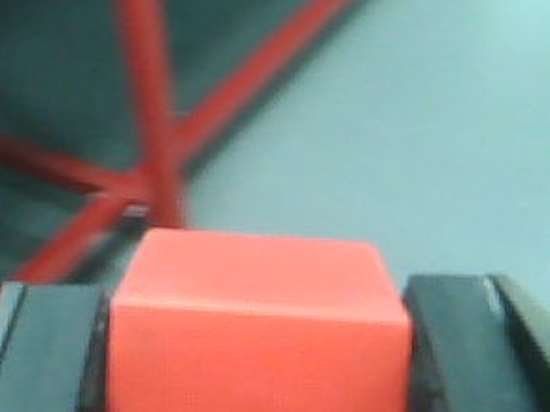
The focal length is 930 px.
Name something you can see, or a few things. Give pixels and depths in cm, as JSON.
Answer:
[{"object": "magnetic block", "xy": [257, 373], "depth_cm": 11.1}]

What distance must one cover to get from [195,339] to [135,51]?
1.208m

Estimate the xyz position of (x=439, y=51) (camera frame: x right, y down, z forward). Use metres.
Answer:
(0.359, -0.336, 2.014)

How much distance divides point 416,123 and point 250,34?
0.505m

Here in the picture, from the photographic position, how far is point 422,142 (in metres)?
1.768

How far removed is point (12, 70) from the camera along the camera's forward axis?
6.862 ft

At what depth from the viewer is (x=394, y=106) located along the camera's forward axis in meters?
1.866

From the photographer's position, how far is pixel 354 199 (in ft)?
5.426

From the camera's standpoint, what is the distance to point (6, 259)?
1568 mm

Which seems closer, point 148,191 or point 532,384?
point 532,384

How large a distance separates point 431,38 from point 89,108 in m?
0.768

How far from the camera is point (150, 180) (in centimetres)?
147.2

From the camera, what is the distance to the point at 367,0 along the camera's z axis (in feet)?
7.276

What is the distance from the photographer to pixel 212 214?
5.402 ft

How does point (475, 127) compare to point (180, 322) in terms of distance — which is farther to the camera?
point (475, 127)

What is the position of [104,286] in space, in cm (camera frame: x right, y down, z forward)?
(-24.9, 11.6, 138.3)

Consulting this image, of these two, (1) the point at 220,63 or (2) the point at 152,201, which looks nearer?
(2) the point at 152,201

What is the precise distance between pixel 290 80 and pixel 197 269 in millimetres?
1867
